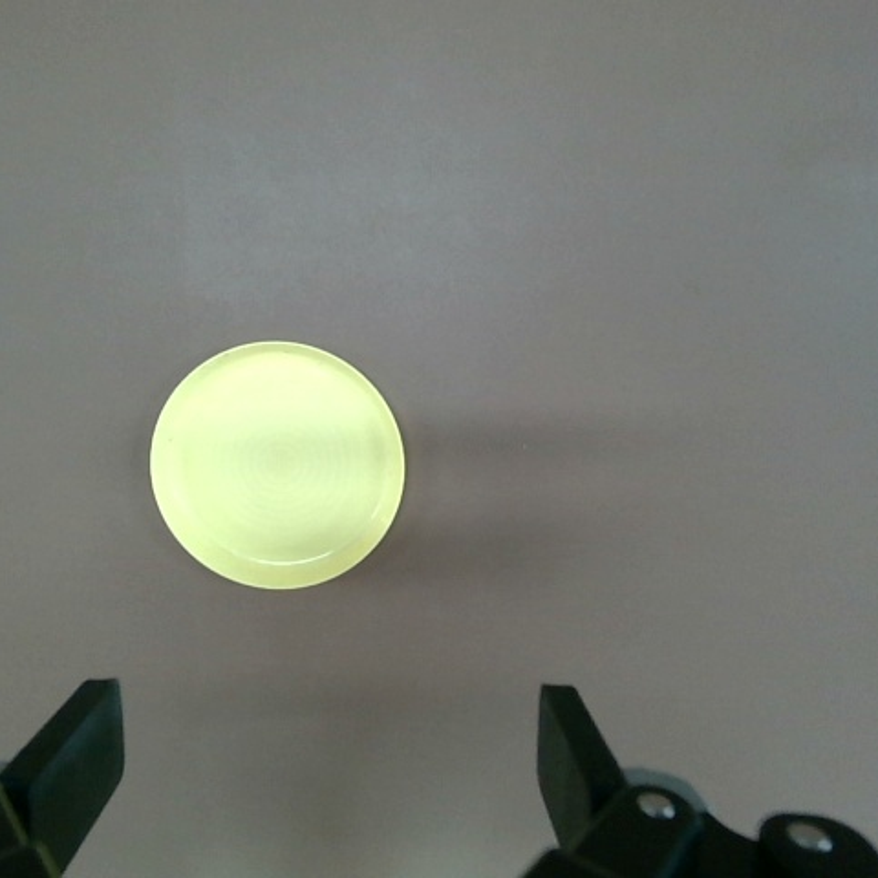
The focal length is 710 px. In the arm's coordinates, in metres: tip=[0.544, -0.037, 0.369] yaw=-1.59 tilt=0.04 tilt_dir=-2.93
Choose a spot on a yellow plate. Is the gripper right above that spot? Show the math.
Yellow plate: pixel (275, 443)
Where the gripper would land: (359, 445)
Gap right in the picture ≈ -0.063 m
Gap up in the picture ≈ 0.003 m
Picture right, in the arm's axes = (cos(yaw), sin(yaw)) = (cos(-1.59), sin(-1.59)) = (-0.019, -1.000)
Picture up, in the arm's axes = (-sin(yaw), cos(yaw)) = (1.000, -0.019)
Move = gap right × picture right + gap up × picture up = -0.063 × (-0.019, -1.000) + 0.003 × (1.000, -0.019) = (0.004, 0.063) m
Goal = tip + move = (0.544, -0.037) + (0.004, 0.063) = (0.548, 0.026) m
Distance to move = √(0.004² + 0.063²) = 0.063 m
Lined up (within 0.02 m)? 0.063 ≥ 0.02, so no
